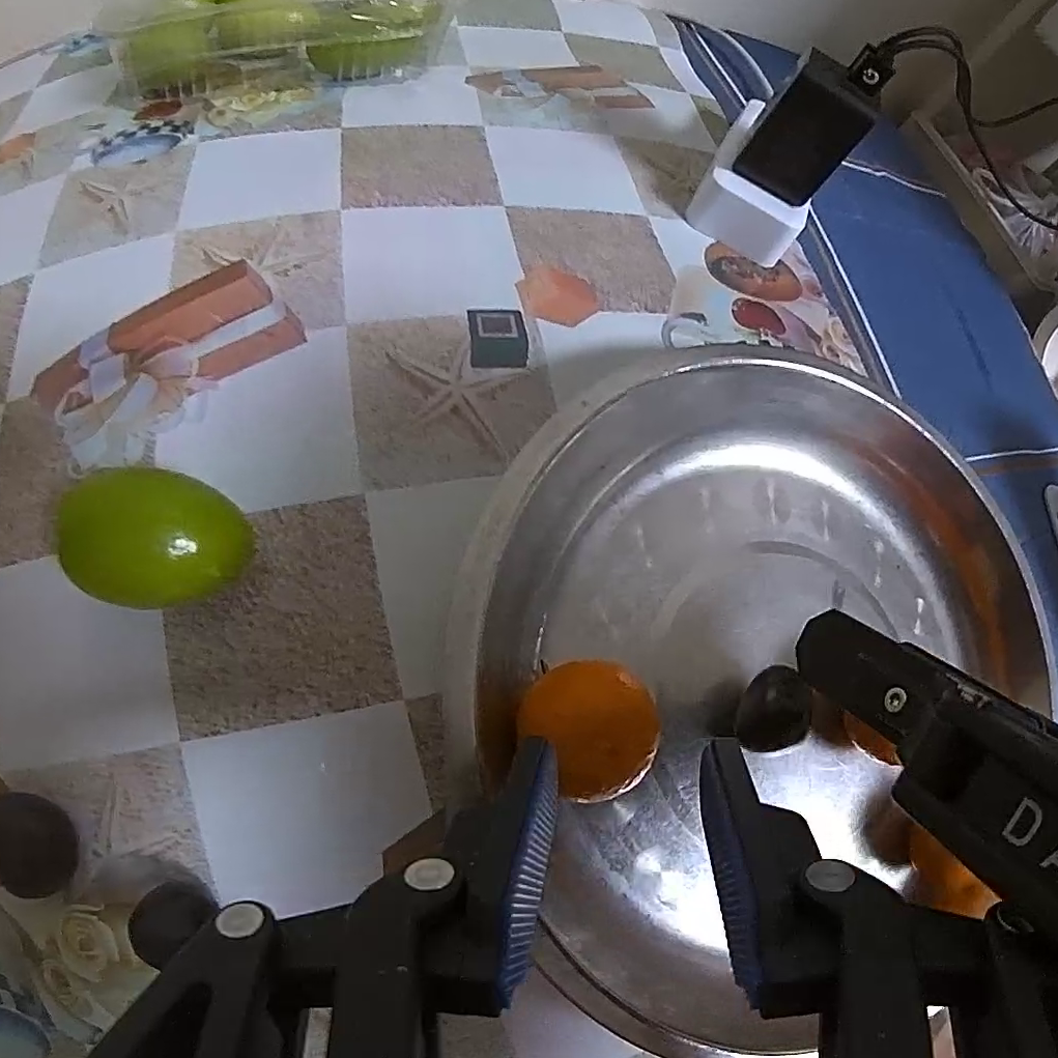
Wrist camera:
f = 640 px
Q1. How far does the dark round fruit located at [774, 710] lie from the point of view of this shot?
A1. 7 in

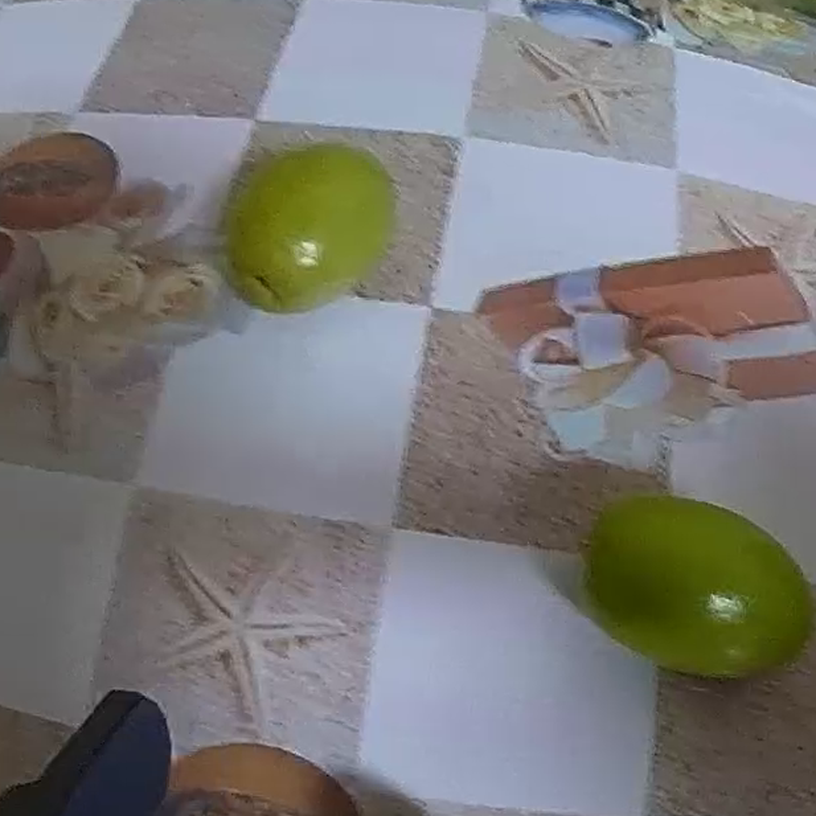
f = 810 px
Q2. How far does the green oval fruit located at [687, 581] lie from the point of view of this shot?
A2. 6 in

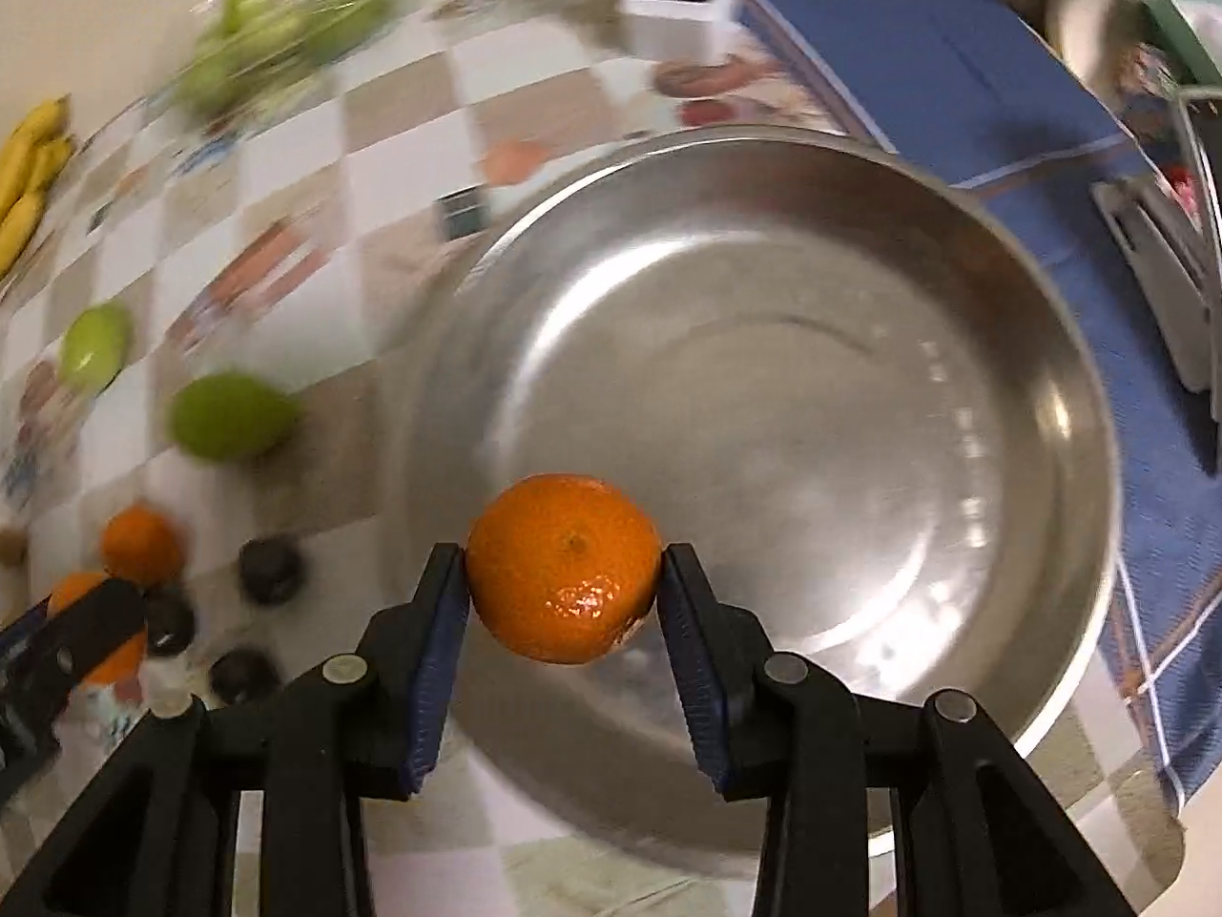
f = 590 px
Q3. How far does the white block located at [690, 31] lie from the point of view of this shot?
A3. 9 in

